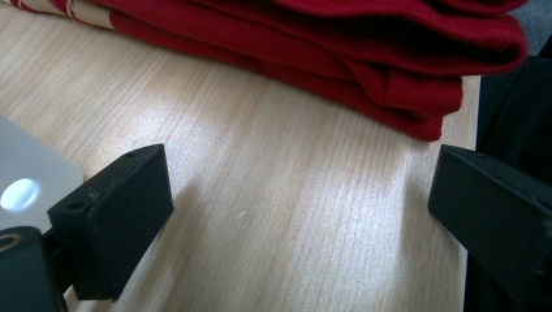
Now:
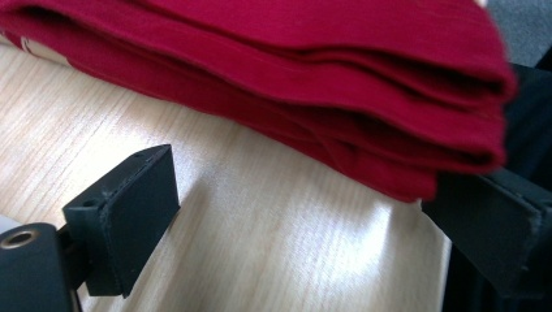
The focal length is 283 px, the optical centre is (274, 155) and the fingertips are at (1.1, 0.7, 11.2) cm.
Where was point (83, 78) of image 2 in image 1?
[120, 42]
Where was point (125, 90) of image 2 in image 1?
[160, 50]
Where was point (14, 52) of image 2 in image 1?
[55, 22]
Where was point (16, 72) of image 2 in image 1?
[57, 37]
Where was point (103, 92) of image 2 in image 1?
[138, 54]
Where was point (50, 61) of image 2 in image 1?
[90, 26]
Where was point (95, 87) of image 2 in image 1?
[131, 50]
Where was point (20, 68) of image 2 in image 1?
[60, 34]
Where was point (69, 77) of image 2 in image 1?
[106, 41]
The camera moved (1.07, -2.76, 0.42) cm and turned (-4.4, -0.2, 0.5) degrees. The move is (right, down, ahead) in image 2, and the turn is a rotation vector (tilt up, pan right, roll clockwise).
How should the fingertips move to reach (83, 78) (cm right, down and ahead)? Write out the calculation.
Match in image 1: (120, 42)
Lens distortion: small
Corrected for the turn = (120, 42) rotated by (4.4, 0.2, -0.5) degrees = (115, 18)
Disparity in y = 18 − 78 = -60 px
Pixels from centre = 18 − 155 = -137 px
Depth = (focal length × move down − pixels from centre × move ahead) / disparity = (283 × (-2.76) − (-137) × 0.42) / (-60) = (-781.08 − (-57.54)) / (-60) = -723.54 / (-60) = 12.1 cm
Right of the camera = (x − centre x) × depth / focal length = (83 − 274) × 12.1 / 283 = -8.2 cm
Down from the camera = (y − centre y) × depth / focal length = (78 − 155) × 12.1 / 283 = -3.3 cm
From the fingertips = (right, down, depth) − fingertips = (-8.2, -3.3, 12.1) − (1.1, 0.7, 11.2) = (-9.3, -4.0, 0.9) cm
Between the fingers? no
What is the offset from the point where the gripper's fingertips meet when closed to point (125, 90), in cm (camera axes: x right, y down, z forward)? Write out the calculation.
Match in image 1: (160, 50)
Lens distortion: small
Corrected for the turn = (160, 50) rotated by (4.4, 0.2, -0.5) degrees = (156, 26)
Disparity in y = 26 − 90 = -64 px
Pixels from centre = 26 − 155 = -129 px
Depth = (focal length × move down − pixels from centre × move ahead) / disparity = (283 × (-2.76) − (-129) × 0.42) / (-64) = (-781.08 − (-54.18)) / (-64) = -726.9 / (-64) = 11.4 cm
Right of the camera = (x − centre x) × depth / focal length = (125 − 274) × 11.4 / 283 = -6.0 cm
Down from the camera = (y − centre y) × depth / focal length = (90 − 155) × 11.4 / 283 = -2.6 cm
From the fingertips = (right, down, depth) − fingertips = (-6.0, -2.6, 11.4) − (1.1, 0.7, 11.2) = (-7.1, -3.3, 0.2) cm
Between the fingers? no
